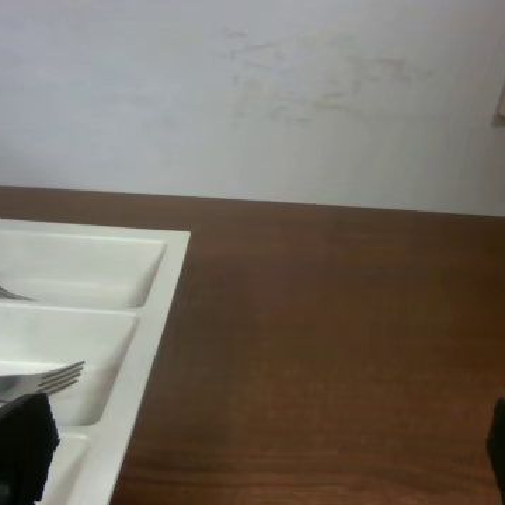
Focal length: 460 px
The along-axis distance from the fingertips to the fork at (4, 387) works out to 16.6 centimetres.
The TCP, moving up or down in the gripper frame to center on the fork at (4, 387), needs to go 14.0 centimetres down.
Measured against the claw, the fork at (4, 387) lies left.
